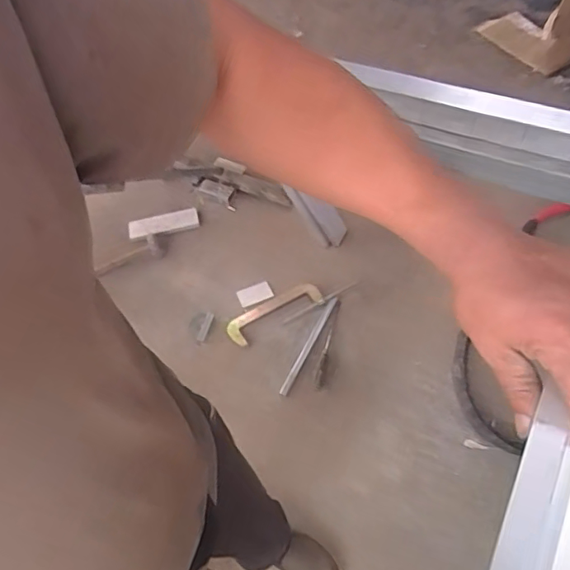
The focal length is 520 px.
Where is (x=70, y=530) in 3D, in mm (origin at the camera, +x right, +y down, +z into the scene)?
(-105, 121, 248)

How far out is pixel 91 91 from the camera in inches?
10.28

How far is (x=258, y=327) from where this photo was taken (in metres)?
1.699

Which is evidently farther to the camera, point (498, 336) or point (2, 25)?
point (498, 336)

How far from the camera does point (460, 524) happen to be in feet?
4.241

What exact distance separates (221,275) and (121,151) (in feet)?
5.175

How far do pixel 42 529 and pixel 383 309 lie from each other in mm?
1553

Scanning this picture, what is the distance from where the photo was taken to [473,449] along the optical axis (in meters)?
1.423

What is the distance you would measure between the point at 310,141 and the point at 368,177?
0.046m

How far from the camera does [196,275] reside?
1.885 meters

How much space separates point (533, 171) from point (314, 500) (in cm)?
98.7

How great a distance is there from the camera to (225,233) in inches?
78.78

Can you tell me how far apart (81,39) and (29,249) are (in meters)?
0.106

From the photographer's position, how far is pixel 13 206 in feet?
0.687

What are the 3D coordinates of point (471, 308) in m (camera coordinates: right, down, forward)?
(0.122, 0.016, 0.347)

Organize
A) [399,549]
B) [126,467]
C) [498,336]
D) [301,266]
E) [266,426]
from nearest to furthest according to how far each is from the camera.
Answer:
1. [126,467]
2. [498,336]
3. [399,549]
4. [266,426]
5. [301,266]

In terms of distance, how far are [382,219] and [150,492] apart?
0.771ft

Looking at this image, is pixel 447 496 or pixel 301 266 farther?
pixel 301 266

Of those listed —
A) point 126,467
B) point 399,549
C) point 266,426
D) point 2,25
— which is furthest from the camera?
point 266,426

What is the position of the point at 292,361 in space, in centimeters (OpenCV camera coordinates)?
(2.2, 24.2, 162.4)

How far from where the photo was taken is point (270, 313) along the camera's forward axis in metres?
1.719

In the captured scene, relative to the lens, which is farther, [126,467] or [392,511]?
[392,511]

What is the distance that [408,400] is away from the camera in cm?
154.0
